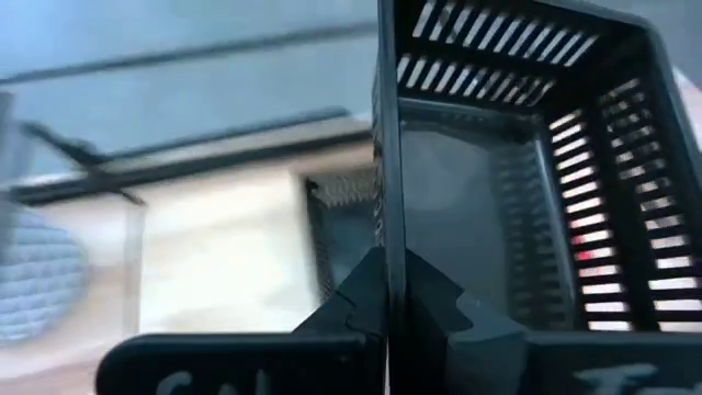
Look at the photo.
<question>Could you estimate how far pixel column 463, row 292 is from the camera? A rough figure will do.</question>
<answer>75 millimeters.</answer>
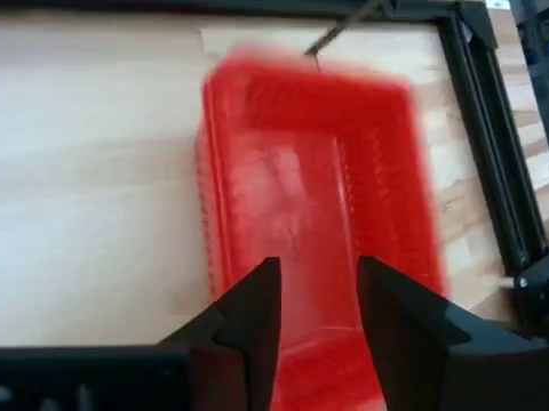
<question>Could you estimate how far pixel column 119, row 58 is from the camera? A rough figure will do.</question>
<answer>236 millimeters.</answer>
